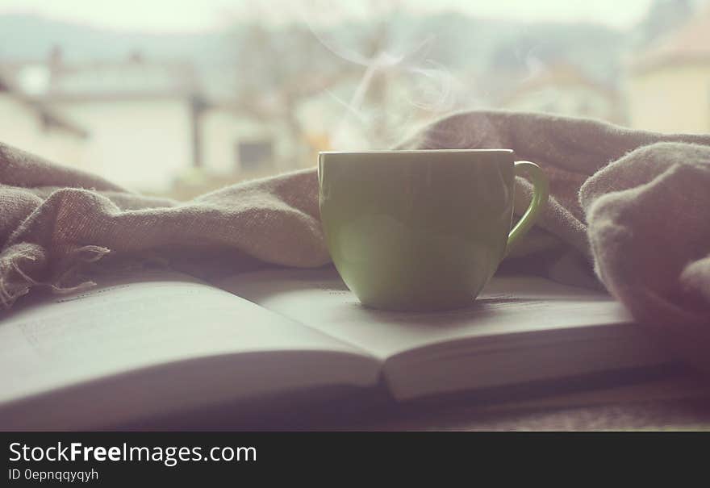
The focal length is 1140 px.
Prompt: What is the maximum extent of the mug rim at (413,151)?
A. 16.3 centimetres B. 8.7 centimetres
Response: B

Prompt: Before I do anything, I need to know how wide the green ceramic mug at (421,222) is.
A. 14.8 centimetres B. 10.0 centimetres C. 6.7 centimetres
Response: B

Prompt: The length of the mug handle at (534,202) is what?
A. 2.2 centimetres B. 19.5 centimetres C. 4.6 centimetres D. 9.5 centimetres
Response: C

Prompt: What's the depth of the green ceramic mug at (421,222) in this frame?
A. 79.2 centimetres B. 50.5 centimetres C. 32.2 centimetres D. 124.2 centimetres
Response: B

